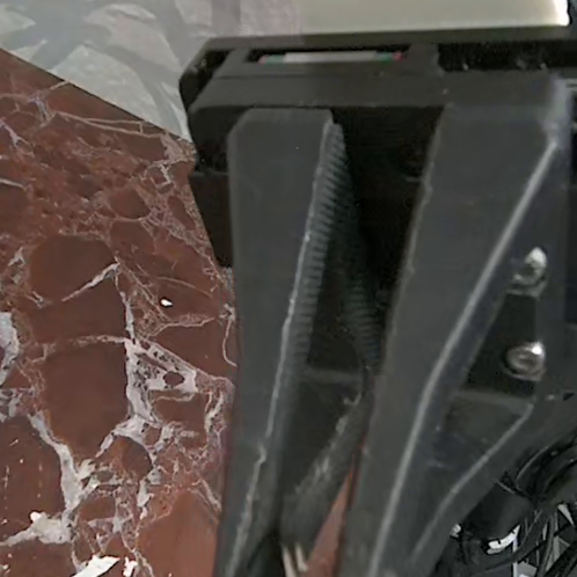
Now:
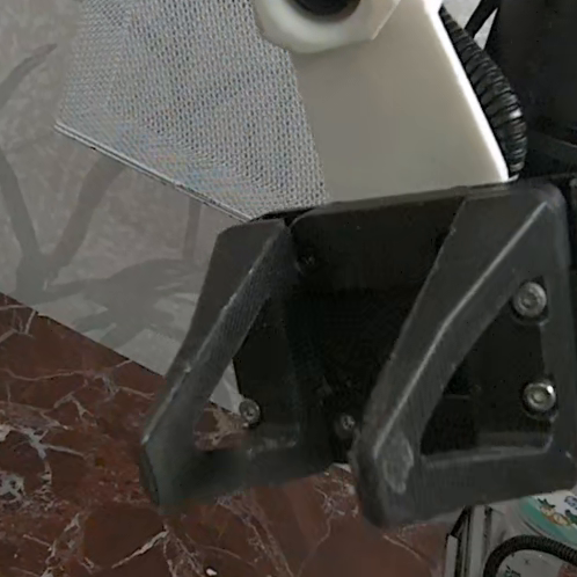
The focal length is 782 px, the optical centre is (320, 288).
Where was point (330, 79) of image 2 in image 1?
moved
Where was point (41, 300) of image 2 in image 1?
out of view
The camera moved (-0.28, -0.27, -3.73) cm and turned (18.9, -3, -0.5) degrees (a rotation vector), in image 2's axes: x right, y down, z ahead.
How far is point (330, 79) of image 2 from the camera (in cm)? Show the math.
Same point in image 1: it moved, so can't triangulate
Depth ≈ 20.2 cm
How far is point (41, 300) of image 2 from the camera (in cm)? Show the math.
Same point in image 1: out of view, so can't triangulate
Depth ≈ 84.6 cm
